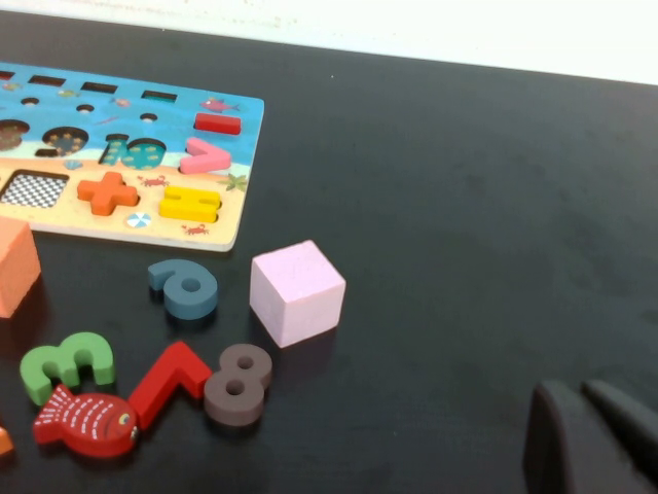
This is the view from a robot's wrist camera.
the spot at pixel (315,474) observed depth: 23 centimeters
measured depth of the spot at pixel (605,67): 53 centimeters
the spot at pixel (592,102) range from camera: 50 centimeters
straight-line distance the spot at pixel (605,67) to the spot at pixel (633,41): 3 centimeters
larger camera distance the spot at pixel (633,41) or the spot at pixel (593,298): The spot at pixel (633,41)
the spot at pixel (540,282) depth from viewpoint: 33 centimeters
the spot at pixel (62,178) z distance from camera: 33 centimeters
